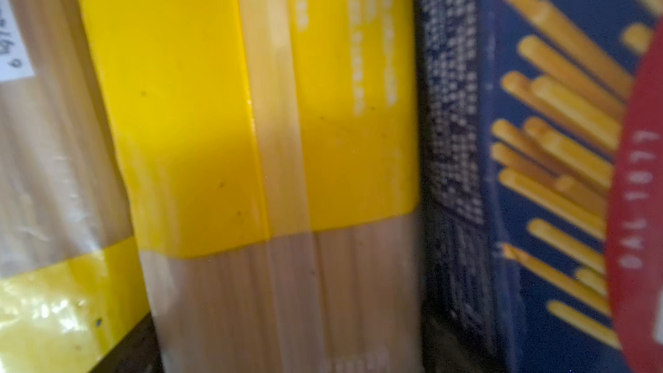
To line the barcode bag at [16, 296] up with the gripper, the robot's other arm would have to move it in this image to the right.
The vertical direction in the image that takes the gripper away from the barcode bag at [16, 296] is down.
